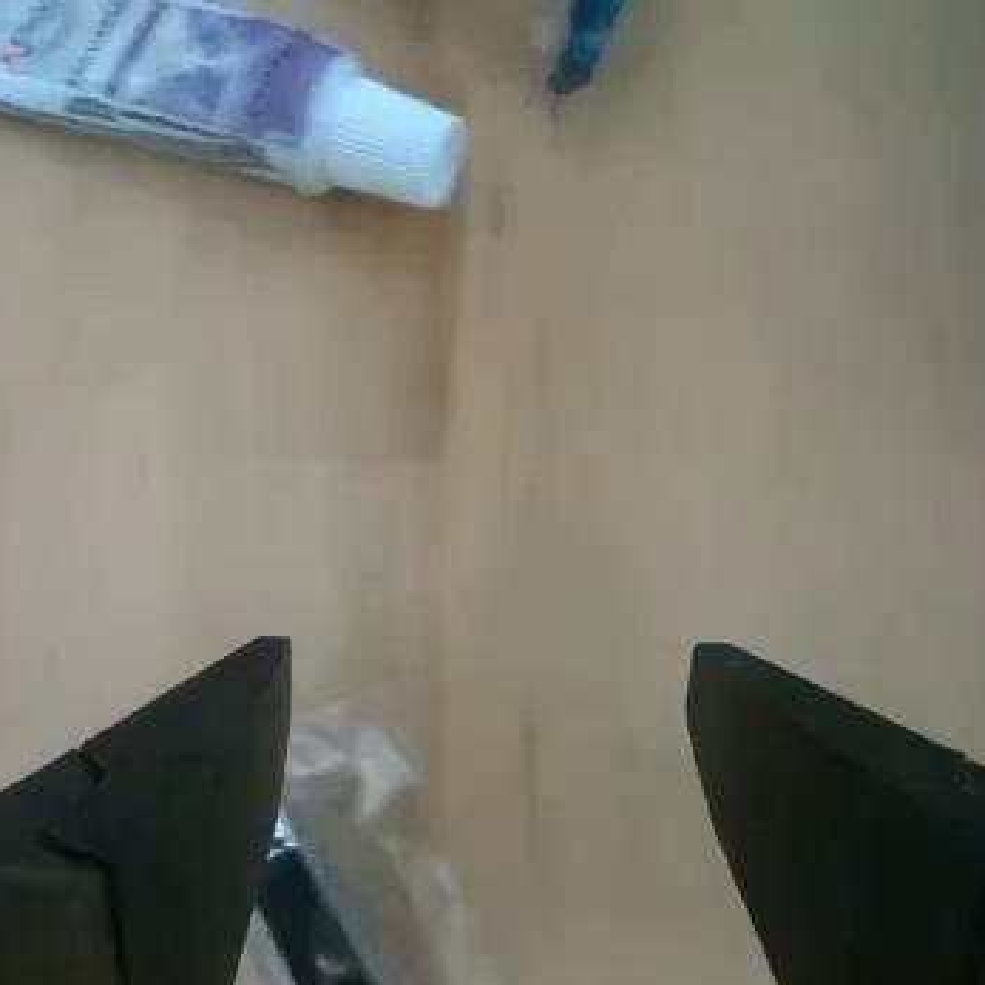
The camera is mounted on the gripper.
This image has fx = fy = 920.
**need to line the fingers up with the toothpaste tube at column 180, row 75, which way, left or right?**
Should be left.

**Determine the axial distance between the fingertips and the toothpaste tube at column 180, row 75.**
Looks like 2.6 inches.

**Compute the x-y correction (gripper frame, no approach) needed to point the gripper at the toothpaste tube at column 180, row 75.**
It's 1.9 inches to the left and 2.8 inches up in the gripper's frame.

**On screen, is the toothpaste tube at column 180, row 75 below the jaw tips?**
No.

